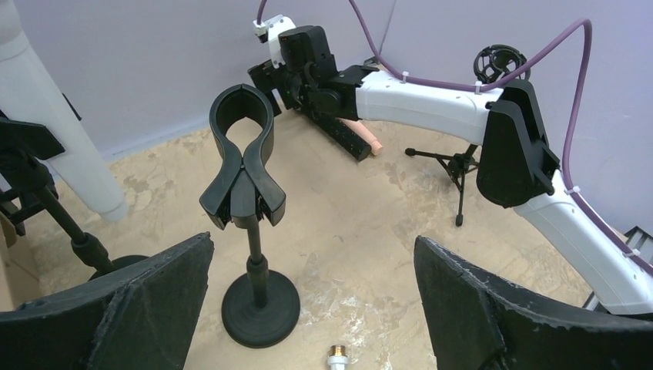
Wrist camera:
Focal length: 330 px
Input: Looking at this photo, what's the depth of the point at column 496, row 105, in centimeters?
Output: 34.6 centimeters
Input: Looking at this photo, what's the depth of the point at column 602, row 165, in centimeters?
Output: 65.0 centimeters
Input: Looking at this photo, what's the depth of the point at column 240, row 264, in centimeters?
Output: 51.1 centimeters
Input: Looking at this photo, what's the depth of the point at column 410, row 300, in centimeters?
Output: 51.0 centimeters
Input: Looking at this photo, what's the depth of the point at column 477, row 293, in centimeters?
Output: 8.6 centimeters
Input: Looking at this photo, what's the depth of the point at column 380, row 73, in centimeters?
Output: 45.9 centimeters
